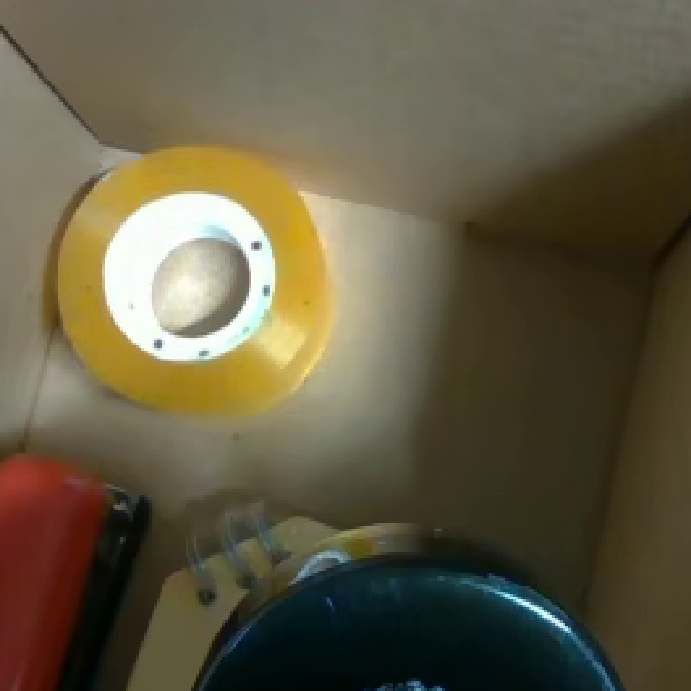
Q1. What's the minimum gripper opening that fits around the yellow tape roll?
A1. A grasp on the yellow tape roll requires a jaw opening of about 5.9 centimetres.

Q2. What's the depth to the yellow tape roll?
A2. Measured from the camera, the yellow tape roll is 18.6 centimetres away.

